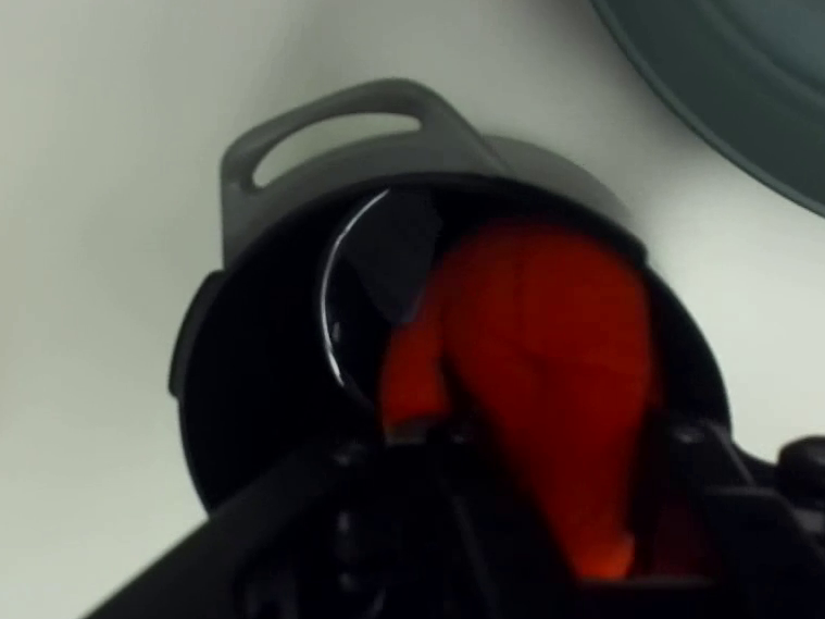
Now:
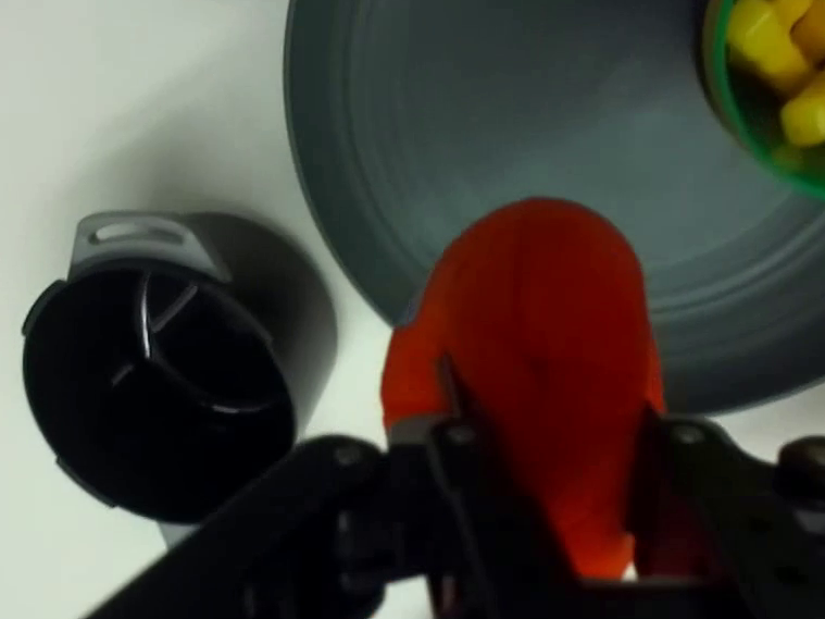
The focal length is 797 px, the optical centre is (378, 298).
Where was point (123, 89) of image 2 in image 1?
out of view
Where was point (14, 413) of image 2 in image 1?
hidden
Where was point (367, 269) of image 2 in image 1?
[740, 127]
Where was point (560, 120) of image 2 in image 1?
out of view
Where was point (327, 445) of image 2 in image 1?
on the gripper
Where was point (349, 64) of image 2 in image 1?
out of view
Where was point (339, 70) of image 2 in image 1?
out of view
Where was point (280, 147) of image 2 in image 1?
out of view
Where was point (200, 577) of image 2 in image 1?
on the gripper
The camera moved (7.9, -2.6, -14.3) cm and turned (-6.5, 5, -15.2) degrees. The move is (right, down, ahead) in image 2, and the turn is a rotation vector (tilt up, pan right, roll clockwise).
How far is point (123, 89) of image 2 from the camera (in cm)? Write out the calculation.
Match in image 1: out of view, so can't triangulate
Depth by eye ≈ 34.4 cm
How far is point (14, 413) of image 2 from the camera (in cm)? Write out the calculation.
Match in image 1: hidden, so can't triangulate
Depth by eye ≈ 43.1 cm
